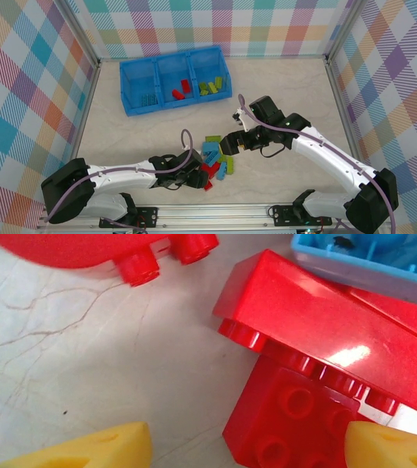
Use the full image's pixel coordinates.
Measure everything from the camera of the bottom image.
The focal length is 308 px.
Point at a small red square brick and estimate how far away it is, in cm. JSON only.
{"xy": [293, 435], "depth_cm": 9.0}
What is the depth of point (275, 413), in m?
0.09
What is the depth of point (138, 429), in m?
0.08
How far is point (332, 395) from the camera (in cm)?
9.1
